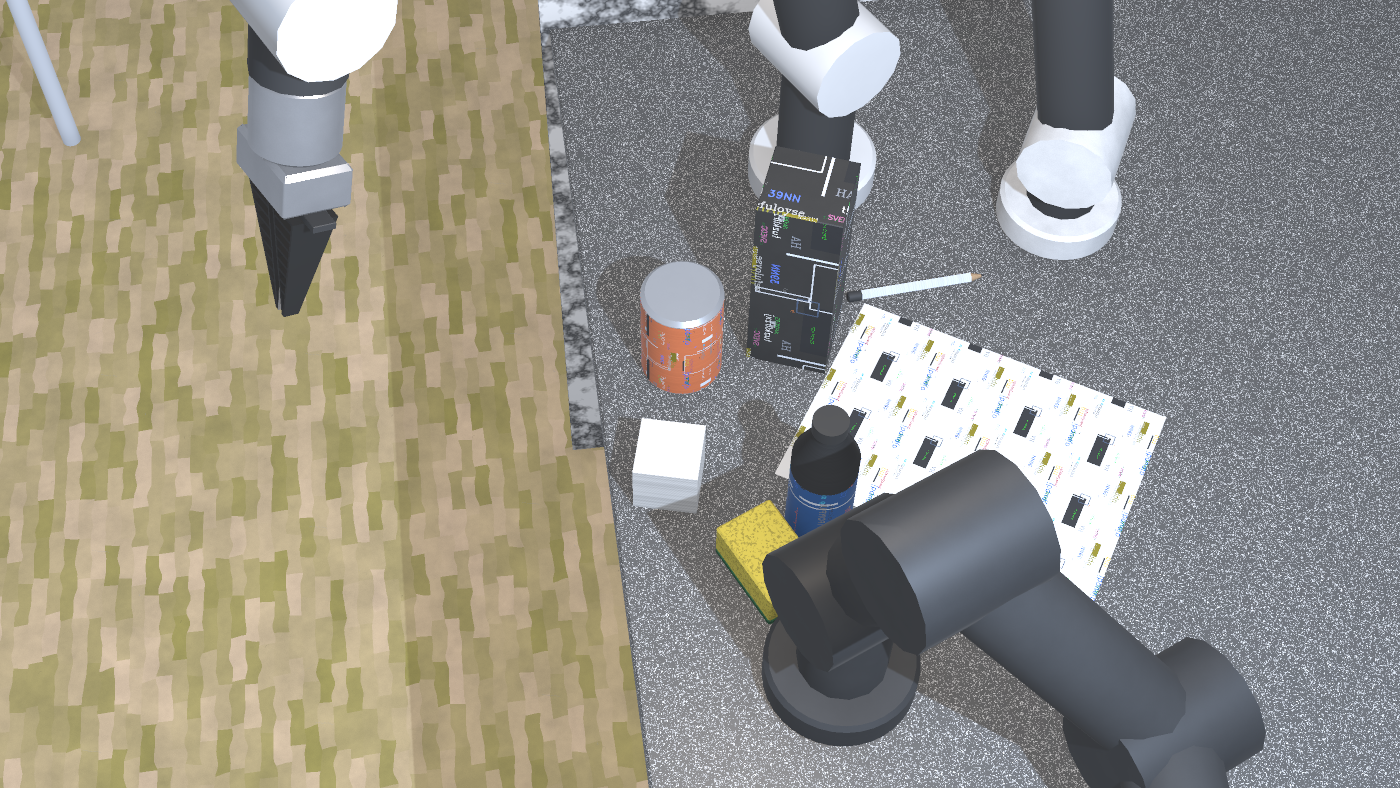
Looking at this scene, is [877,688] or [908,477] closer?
[877,688]

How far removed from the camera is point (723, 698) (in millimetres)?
1514

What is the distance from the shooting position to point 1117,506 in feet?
5.324

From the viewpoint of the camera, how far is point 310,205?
1378 mm

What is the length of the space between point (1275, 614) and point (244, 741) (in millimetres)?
1367

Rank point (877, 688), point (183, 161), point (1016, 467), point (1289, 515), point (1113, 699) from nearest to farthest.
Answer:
point (1016, 467) → point (1113, 699) → point (877, 688) → point (1289, 515) → point (183, 161)

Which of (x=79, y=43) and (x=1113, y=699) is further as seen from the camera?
(x=79, y=43)

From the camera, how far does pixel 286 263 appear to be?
143.3 cm

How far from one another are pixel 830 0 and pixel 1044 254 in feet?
1.173

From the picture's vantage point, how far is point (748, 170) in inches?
71.57

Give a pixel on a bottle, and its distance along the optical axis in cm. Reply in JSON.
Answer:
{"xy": [822, 471], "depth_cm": 148.5}

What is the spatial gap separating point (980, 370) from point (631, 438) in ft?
1.083

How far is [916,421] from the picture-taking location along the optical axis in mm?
1669

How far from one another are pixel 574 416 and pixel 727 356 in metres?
0.872

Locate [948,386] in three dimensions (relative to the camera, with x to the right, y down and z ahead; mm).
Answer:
(228, -7, 1691)

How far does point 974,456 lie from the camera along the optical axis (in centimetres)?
121.2

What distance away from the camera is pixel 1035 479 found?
1637 mm

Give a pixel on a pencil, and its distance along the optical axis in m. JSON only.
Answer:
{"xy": [911, 286], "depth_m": 1.744}

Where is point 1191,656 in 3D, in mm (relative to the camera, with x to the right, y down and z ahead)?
(356, 190, 1336)
